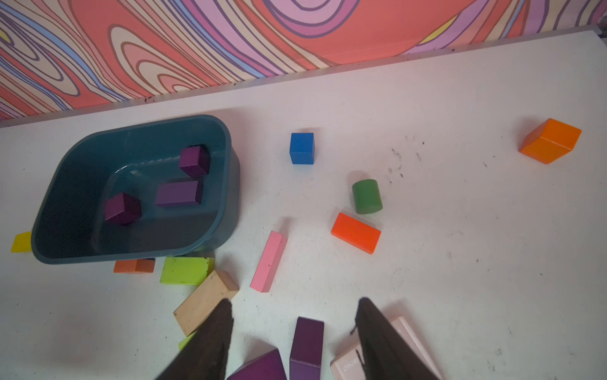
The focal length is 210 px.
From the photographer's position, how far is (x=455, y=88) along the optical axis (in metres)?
0.308

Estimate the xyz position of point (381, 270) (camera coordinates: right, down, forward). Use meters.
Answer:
(0.099, 0.085, 0.238)

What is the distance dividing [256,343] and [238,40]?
16.00 inches

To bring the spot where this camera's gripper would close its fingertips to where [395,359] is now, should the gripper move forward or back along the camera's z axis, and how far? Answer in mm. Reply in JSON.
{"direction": "back", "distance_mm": 33}

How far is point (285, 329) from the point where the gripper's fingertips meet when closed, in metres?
0.166

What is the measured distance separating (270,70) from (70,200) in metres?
0.360

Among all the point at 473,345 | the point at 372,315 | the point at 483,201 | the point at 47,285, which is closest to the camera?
the point at 372,315

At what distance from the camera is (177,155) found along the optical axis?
1.108 feet

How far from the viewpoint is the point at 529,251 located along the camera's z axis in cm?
22.2

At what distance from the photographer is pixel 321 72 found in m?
0.381

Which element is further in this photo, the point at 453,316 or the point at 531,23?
the point at 531,23

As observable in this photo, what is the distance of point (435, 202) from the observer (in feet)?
0.837

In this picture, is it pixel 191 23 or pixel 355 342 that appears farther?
pixel 191 23

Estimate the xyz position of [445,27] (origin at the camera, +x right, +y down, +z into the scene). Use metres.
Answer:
(0.240, -0.239, 0.334)

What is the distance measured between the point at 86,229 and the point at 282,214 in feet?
0.941

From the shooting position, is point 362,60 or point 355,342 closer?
point 355,342

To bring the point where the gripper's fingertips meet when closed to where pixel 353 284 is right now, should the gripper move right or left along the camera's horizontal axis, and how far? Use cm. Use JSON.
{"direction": "right", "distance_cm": 6.7}

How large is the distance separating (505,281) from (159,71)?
0.577 meters

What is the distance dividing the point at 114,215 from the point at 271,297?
0.236 metres

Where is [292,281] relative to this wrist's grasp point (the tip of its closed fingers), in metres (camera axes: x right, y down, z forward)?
(-0.001, 0.050, 0.154)

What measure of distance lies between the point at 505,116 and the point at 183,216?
457mm

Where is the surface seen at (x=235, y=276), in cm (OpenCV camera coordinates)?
(-7.2, 10.0, 26.2)

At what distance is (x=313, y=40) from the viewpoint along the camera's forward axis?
35.1cm

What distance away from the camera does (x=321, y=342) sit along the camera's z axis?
0.210 m

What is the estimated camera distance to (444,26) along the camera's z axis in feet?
1.092

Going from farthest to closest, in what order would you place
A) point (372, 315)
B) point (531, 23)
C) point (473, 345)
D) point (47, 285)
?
point (531, 23), point (47, 285), point (473, 345), point (372, 315)

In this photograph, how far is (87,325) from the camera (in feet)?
0.891
